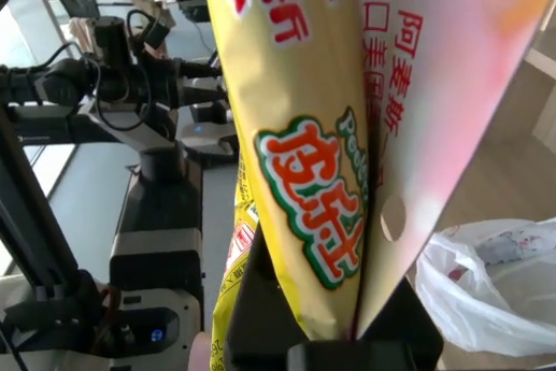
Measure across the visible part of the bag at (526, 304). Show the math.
True span: about 22.4 cm
Endpoints: (513, 220), (534, 354)
Apparent span = sqrt((534 - 513)^2 + (354 - 220)^2) = 136 px
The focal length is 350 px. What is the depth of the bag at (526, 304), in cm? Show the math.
Distance from the camera = focal length * true span / apparent span = 350 * 22.4 / 136 = 57.6 cm
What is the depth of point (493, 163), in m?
0.801
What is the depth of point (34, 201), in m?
0.320
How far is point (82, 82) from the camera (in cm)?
57.6
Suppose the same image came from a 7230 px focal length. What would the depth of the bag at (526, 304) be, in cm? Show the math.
Distance from the camera = focal length * true span / apparent span = 7230 * 22.4 / 136 = 1190.8 cm
